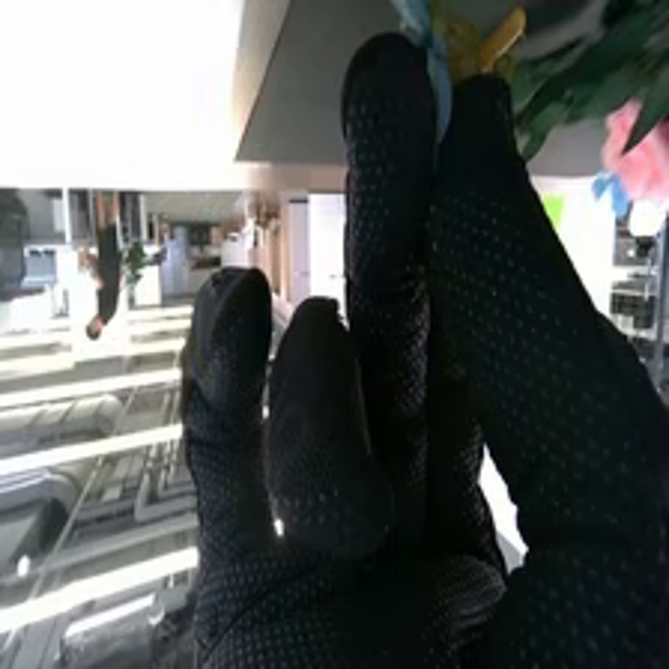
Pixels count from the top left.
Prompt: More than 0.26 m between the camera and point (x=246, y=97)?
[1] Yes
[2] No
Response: 2

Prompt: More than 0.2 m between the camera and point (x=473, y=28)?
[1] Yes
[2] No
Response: 2

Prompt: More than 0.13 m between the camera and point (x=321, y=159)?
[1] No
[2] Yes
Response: 2

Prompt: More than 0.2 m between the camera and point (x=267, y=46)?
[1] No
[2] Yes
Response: 1

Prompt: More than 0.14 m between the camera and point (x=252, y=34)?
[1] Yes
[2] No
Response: 2

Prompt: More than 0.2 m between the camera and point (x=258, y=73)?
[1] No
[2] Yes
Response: 1

